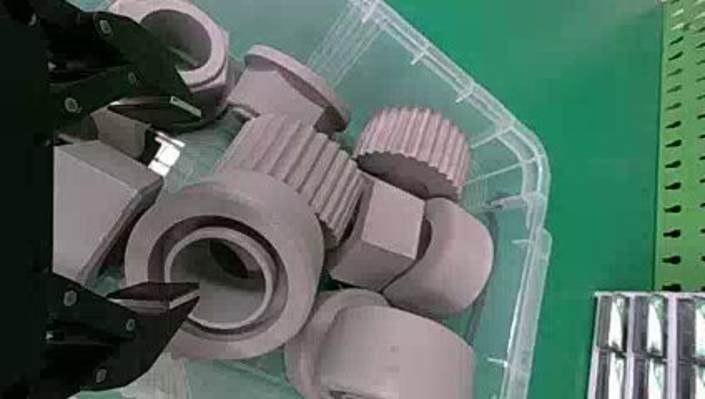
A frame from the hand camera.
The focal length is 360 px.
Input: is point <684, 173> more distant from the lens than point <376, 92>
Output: Yep.
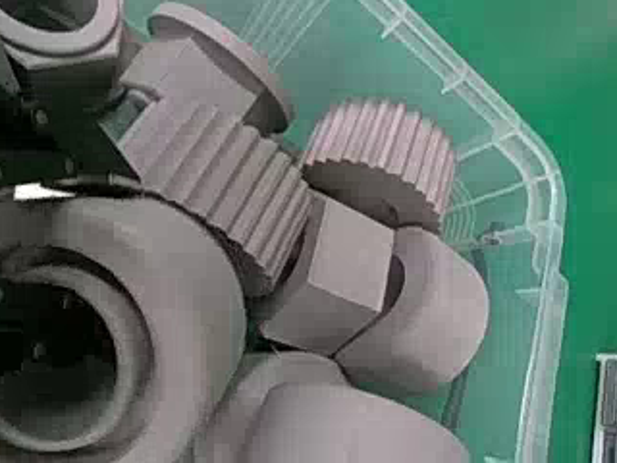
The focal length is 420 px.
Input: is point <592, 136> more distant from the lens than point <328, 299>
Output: Yep.
